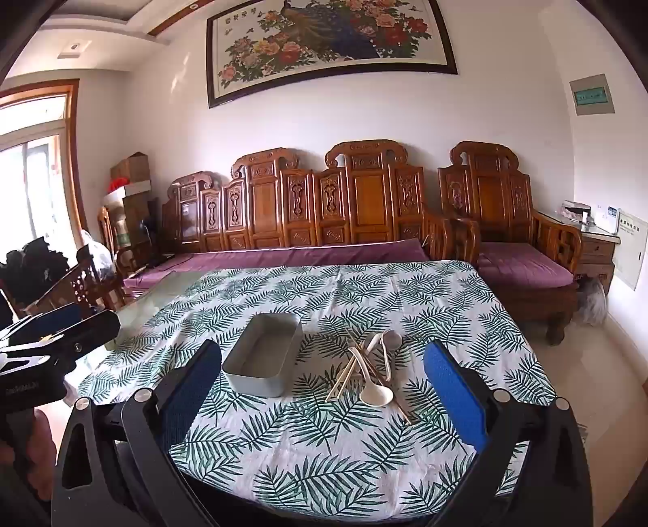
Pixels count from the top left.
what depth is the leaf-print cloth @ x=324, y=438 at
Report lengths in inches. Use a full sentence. The distance from the camera to the leaf-print cloth @ x=324, y=438 is 12.9 inches.
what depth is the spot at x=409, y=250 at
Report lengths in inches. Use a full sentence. The distance from the camera to the spot at x=409, y=250 is 51.2 inches.
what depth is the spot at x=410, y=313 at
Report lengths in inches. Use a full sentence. The distance from the camera to the spot at x=410, y=313 is 24.1 inches.
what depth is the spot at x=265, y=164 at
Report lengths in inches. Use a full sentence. The distance from the camera to the spot at x=265, y=164 is 62.0 inches.
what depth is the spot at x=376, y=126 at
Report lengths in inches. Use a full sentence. The distance from the camera to the spot at x=376, y=126 is 53.9 inches.
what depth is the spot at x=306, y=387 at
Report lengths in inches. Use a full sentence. The distance from the camera to the spot at x=306, y=387 is 17.1 inches.
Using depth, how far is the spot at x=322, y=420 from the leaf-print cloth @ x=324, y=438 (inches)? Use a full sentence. The distance from the spot at x=322, y=420 to the leaf-print cloth @ x=324, y=438 is 1.5 inches.
